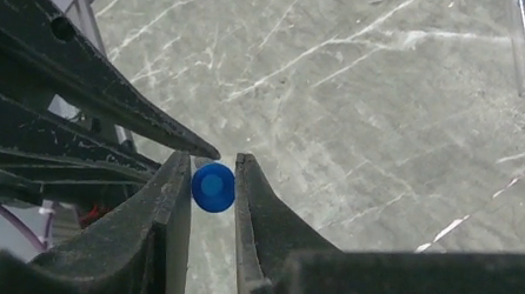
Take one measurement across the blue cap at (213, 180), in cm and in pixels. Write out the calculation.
Actual span ≈ 1.3 cm
Edge pixels: (213, 162), (213, 212)
Span in the image = 212 - 162 = 50 px
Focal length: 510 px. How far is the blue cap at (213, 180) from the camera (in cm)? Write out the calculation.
Depth = focal length · actual span / span in the image = 510 · 1.3 / 50 = 13.3 cm
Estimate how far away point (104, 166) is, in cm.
17.7
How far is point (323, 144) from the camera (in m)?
0.363
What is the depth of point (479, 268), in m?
0.033
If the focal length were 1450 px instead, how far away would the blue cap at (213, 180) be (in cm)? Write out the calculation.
Depth = focal length · actual span / span in the image = 1450 · 1.3 / 50 = 37.7 cm
